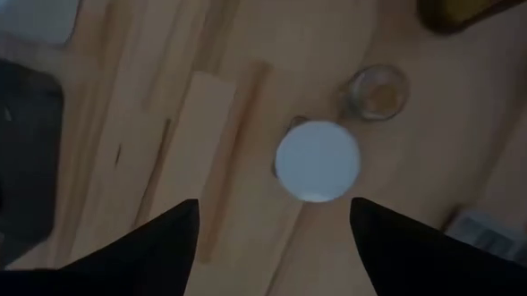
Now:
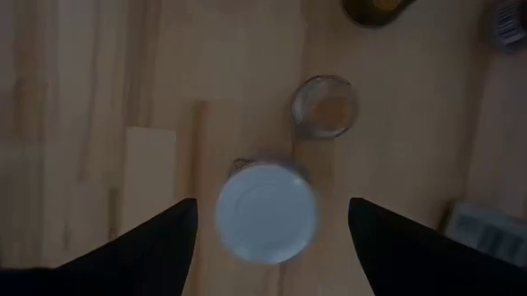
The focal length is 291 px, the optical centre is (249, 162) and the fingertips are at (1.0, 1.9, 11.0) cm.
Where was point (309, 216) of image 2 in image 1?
[350, 172]
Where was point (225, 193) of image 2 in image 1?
[285, 141]
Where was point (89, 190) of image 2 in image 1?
[148, 118]
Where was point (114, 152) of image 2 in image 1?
[177, 90]
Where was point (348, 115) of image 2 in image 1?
[398, 104]
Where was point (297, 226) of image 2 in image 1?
[338, 177]
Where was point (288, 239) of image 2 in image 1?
[328, 186]
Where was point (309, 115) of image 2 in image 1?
[364, 95]
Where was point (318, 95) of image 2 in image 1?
[378, 80]
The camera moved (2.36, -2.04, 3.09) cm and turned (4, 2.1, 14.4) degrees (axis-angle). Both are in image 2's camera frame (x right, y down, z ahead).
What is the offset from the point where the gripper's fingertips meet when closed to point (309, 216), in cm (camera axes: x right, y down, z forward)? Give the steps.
In image 1: (350, 172)
Lens distortion: small
With the camera's turn undone = (350, 172) rotated by (-4, -2.1, -14.4) degrees = (340, 168)
Shift in y = 168 - 216 = -48 px
Pixels from centre = 168 - 162 = 6 px
Depth = (focal length * move down - pixels from centre * move ahead) / shift = (291 * (-2.04) - 6 * 3.09) / (-48) = (-593.64 - 18.54) / (-48) = -612.18 / (-48) = 12.8 cm
Right of the camera = (x - centre x) * depth / focal length = (309 - 249) * 12.8 / 291 = 2.6 cm
Down from the camera = (y - centre y) * depth / focal length = (216 - 162) * 12.8 / 291 = 2.4 cm
From the fingertips = (right, down, depth) - fingertips = (2.6, 2.4, 12.8) - (1.0, 1.9, 11.0) = (1.6, 0.5, 1.8) cm
Between the fingers? no
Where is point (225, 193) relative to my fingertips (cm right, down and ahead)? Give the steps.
In image 1: (285, 141)
Lens distortion: small
With the camera's turn undone = (285, 141) rotated by (-4, -2.1, -14.4) degrees = (270, 154)
Shift in x = 270 - 225 = 45 px
Pixels from centre = 270 - 249 = 21 px
Depth = (focal length * move right - pixels from centre * move ahead) / shift = (291 * 2.36 - 21 * 3.09) / 45 = (686.76 - 64.89) / 45 = 621.87 / 45 = 13.8 cm
Right of the camera = (x - centre x) * depth / focal length = (225 - 249) * 13.8 / 291 = -1.1 cm
Down from the camera = (y - centre y) * depth / focal length = (193 - 162) * 13.8 / 291 = 1.5 cm
From the fingertips = (right, down, depth) - fingertips = (-1.1, 1.5, 13.8) - (1.0, 1.9, 11.0) = (-2.1, -0.4, 2.8) cm
Between the fingers? no
